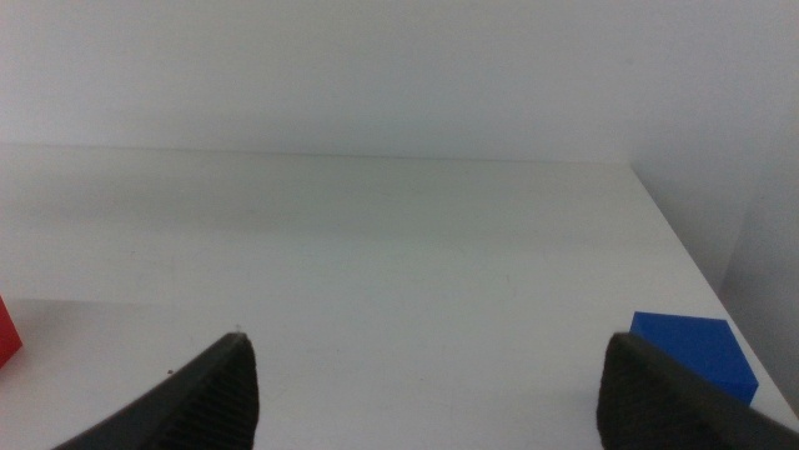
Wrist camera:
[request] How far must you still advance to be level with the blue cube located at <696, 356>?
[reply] 14.1 cm
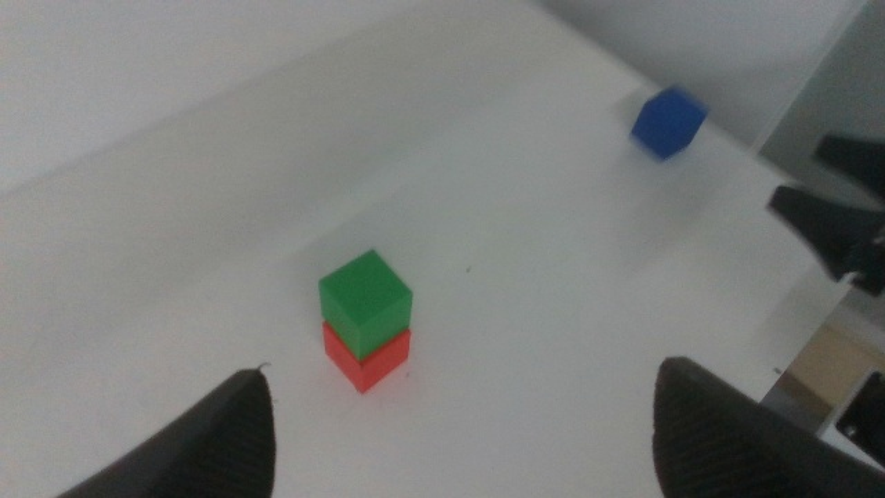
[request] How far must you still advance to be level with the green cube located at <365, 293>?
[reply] 29.6 cm
